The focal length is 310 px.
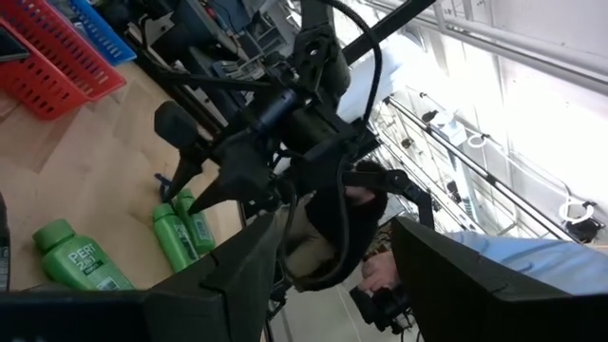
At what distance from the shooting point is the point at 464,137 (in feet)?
12.442

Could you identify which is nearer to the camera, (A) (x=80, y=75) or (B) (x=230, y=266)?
(B) (x=230, y=266)

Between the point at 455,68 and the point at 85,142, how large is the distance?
3874mm

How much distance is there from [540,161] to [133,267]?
3.656 m

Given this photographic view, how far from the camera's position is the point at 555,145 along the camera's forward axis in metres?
2.707

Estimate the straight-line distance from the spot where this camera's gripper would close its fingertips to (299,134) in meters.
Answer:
0.227

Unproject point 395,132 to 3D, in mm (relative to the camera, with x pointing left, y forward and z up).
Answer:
(-1232, 4254, 569)

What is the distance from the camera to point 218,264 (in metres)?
0.069

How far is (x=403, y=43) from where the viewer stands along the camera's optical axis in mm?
3618

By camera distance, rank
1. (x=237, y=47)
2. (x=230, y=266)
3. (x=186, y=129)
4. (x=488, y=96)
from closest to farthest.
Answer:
(x=230, y=266) → (x=186, y=129) → (x=237, y=47) → (x=488, y=96)

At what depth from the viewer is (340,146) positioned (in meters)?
0.323

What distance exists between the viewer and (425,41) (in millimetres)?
3700

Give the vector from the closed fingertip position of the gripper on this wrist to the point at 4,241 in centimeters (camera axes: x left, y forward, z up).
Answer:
(19.8, 8.0, -2.3)

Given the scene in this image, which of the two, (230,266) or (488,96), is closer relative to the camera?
(230,266)

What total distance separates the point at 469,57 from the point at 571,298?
3694 mm

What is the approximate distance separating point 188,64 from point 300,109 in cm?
72.0

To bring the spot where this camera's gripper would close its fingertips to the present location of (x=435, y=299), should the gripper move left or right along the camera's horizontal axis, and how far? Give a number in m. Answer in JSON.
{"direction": "right", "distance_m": 0.022}

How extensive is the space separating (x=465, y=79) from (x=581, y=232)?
6.123 feet

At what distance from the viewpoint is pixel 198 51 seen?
3.104ft

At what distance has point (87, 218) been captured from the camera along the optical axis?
270mm

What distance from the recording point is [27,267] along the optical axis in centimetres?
21.1

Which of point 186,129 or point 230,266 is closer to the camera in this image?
point 230,266

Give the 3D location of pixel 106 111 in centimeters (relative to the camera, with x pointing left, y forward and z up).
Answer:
(26.6, 40.7, 8.3)

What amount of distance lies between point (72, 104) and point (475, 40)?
3.171 meters

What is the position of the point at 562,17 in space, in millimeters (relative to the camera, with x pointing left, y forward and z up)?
(-1751, 2082, 1067)

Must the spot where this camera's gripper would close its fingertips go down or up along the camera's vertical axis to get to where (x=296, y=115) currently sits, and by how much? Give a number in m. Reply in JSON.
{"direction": "up", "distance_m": 0.081}

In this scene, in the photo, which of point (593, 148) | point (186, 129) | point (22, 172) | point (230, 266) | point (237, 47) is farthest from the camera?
point (593, 148)
